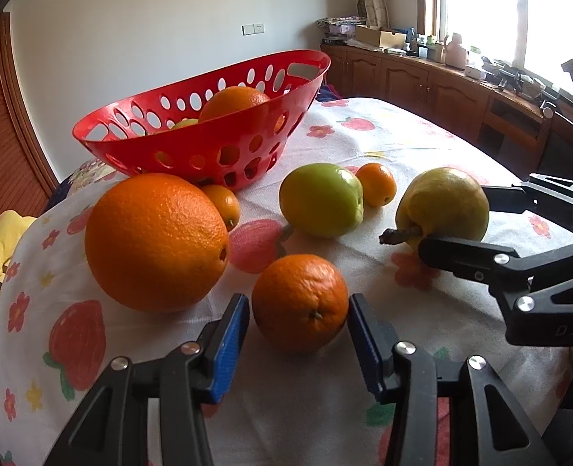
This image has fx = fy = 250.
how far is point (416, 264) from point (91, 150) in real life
Roughly 23.5 centimeters
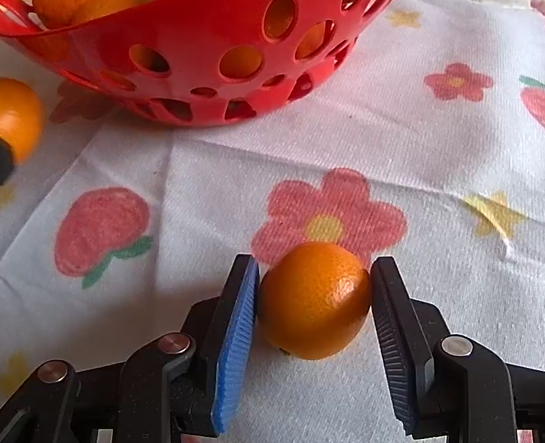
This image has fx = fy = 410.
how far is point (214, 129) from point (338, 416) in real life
Roughly 13.8 centimeters
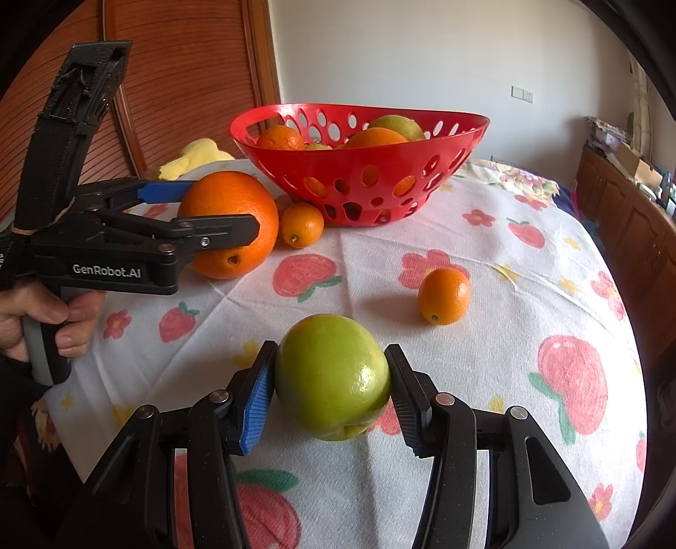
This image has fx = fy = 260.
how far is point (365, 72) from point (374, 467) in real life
Roughly 214.5 centimeters
